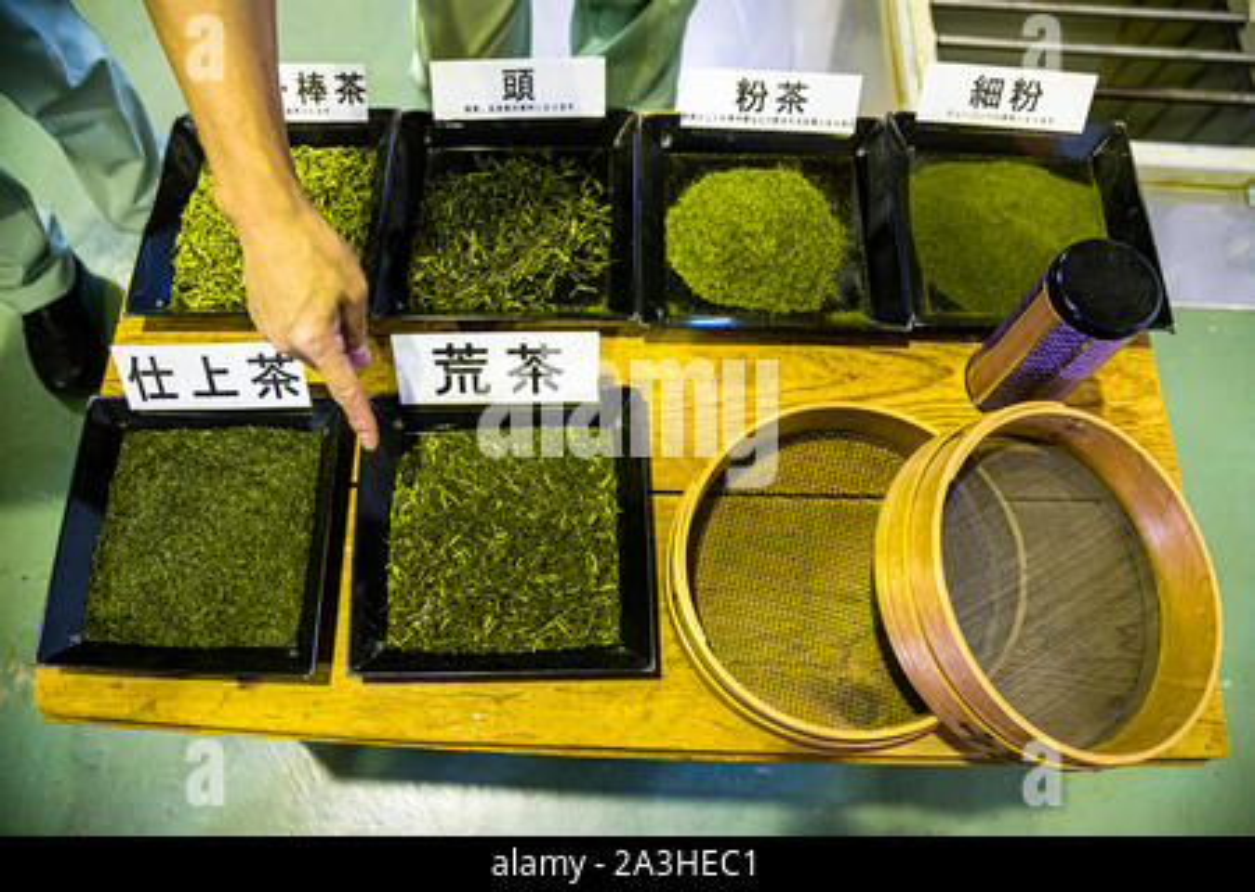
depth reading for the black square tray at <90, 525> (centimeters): 75.5
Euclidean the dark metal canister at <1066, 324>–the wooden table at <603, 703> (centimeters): 43.6
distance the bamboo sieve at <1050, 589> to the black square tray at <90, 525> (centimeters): 72.6
